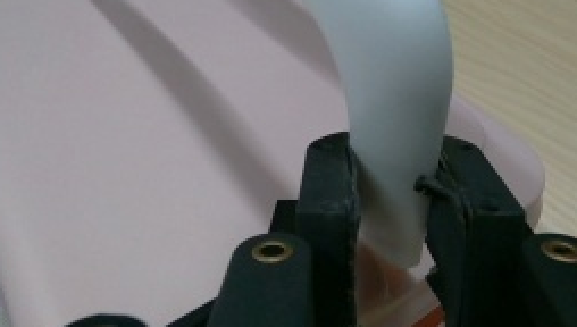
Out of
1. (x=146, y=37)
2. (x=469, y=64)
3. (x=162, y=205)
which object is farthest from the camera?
(x=469, y=64)

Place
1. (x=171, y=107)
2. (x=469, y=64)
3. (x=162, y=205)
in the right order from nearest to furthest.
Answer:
(x=162, y=205)
(x=171, y=107)
(x=469, y=64)

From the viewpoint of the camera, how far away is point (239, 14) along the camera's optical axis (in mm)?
191

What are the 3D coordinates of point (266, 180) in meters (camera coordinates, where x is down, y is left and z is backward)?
(0.004, 0.005, -0.130)

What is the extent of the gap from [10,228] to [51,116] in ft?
0.177

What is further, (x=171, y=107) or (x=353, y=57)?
(x=171, y=107)

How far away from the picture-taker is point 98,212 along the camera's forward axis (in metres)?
0.115

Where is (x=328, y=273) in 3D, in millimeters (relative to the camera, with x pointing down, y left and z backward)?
(17, -6, -76)

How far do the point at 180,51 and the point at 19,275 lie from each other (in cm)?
10.0

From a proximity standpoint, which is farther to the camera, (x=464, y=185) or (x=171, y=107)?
(x=171, y=107)

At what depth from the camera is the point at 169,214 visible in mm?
118

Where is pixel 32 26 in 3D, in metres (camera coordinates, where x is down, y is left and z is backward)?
(-0.052, 0.096, -0.197)

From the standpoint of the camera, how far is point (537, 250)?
67mm

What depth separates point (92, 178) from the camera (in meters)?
0.127

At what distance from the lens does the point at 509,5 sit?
0.417 meters

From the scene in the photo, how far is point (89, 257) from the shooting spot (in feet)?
0.336

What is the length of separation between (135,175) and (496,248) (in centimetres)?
9.1

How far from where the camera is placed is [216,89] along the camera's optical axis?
166 mm

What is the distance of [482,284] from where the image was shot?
0.239 feet

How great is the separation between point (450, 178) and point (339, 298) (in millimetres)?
29

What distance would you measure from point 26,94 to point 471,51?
0.334m

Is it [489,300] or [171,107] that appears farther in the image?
[171,107]

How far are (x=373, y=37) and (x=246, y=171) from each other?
68 millimetres
